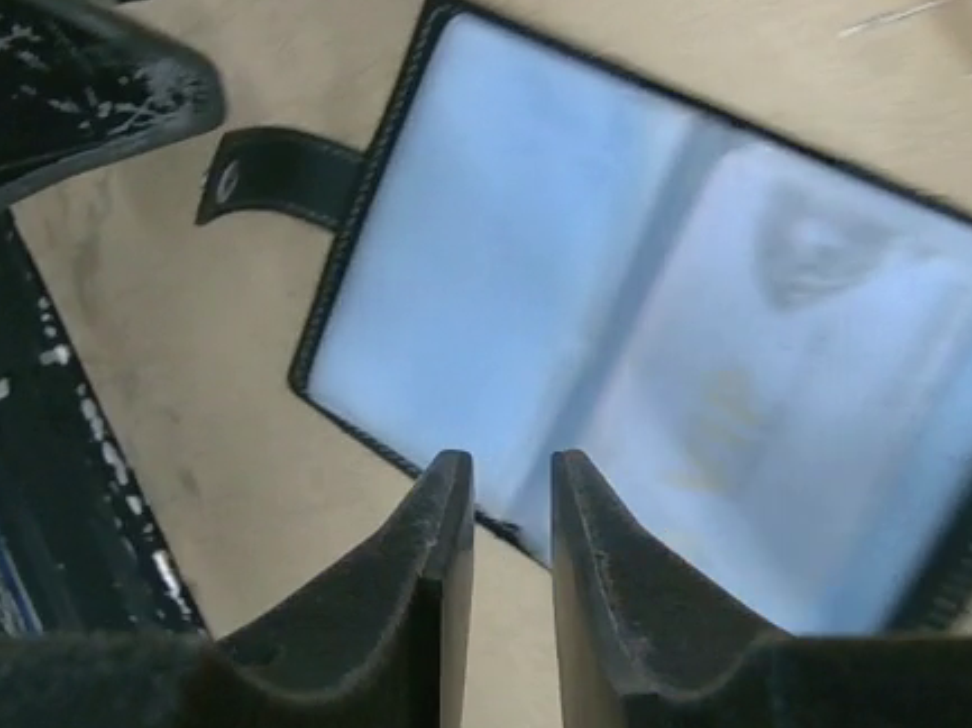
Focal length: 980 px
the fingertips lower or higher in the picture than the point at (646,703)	higher
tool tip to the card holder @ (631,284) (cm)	6.5
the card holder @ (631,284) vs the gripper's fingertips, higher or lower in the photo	higher
